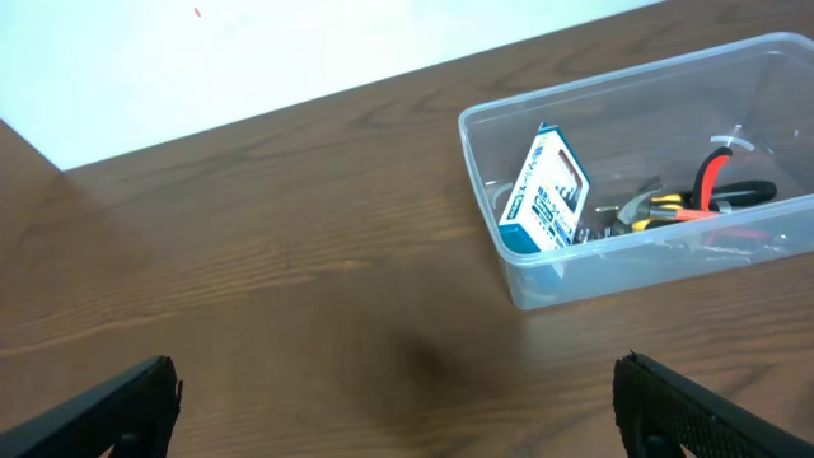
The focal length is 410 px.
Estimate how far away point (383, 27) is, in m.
0.589
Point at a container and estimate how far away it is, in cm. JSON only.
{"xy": [611, 275], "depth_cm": 32.3}
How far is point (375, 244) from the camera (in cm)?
44.7
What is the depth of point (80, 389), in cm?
40.8
